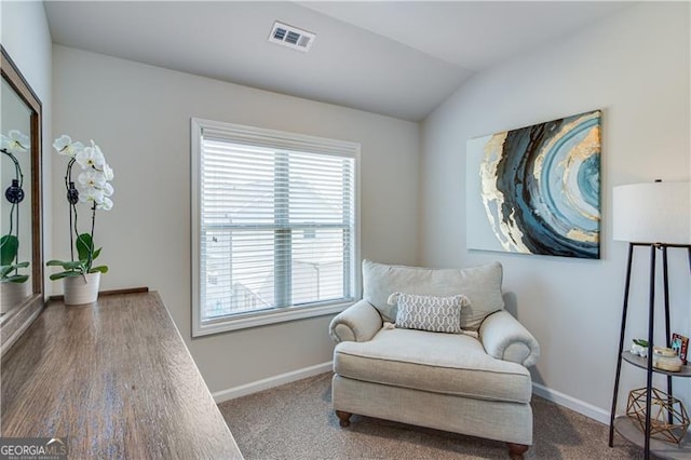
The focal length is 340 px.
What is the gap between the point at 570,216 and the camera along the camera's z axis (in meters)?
2.25

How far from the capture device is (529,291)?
255 cm

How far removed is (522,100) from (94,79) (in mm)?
2867

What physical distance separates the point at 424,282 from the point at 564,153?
1302 mm

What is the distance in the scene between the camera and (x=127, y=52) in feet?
6.57

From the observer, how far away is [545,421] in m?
2.17

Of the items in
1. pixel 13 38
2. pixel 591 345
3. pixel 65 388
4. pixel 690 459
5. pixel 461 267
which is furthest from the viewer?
pixel 461 267

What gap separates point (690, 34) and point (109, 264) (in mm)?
3485

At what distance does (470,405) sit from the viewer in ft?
6.00

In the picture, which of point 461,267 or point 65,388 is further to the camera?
point 461,267

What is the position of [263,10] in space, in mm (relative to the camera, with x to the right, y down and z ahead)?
(-473, -1274, 1951)

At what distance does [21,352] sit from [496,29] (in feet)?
9.49

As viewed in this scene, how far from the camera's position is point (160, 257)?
2.17 m

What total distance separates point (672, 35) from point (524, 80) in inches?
32.2

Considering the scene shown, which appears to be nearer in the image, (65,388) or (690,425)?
(65,388)

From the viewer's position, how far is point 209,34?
6.62 feet

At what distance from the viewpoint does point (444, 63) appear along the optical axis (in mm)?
2668

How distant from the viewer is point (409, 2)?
6.55ft

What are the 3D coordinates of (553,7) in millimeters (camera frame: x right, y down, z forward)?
(1252, -1343, 2027)

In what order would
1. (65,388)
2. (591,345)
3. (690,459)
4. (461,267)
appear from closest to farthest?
(65,388) → (690,459) → (591,345) → (461,267)

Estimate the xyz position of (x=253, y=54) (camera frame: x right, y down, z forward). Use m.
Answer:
(-0.60, -1.15, 2.20)

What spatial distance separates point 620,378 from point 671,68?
1835mm

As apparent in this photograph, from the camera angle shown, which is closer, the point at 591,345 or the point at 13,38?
the point at 13,38
